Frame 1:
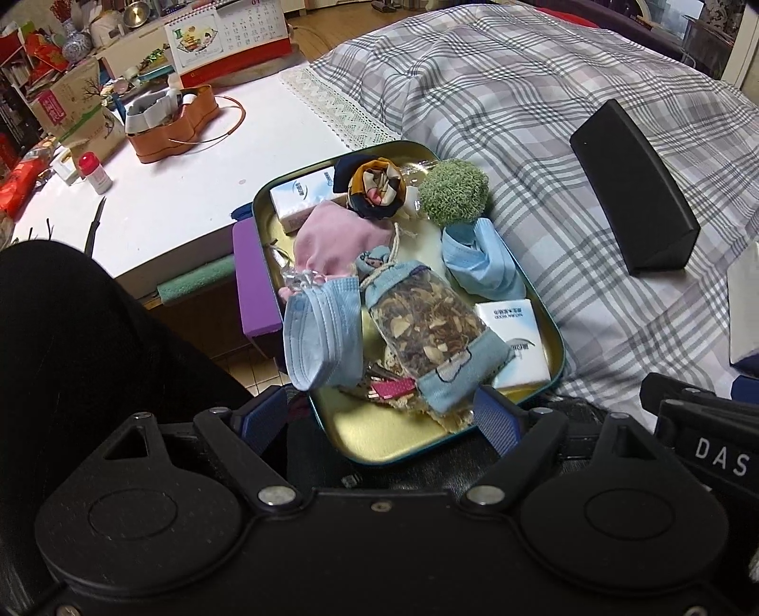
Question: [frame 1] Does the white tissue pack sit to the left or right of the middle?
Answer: right

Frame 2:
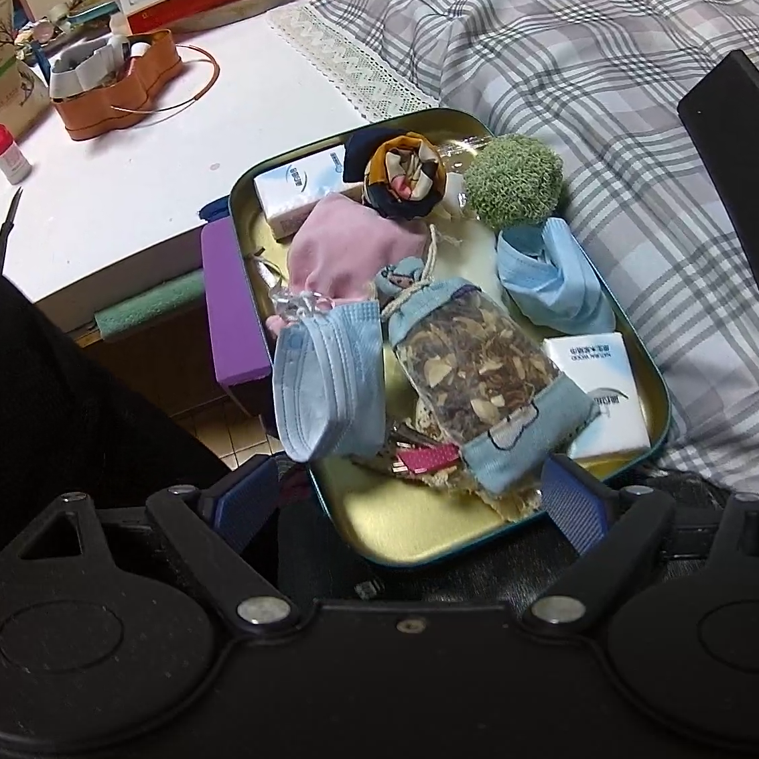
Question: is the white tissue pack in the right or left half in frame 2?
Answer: right

